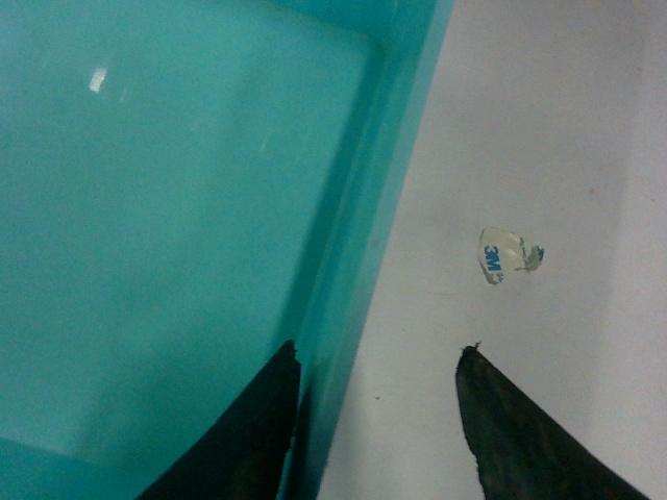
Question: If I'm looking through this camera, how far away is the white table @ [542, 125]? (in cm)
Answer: 20 cm

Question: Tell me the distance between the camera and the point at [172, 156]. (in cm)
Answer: 18 cm

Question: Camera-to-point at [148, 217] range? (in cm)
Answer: 17 cm

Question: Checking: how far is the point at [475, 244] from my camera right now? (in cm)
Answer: 19 cm

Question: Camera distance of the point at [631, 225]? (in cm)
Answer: 20 cm

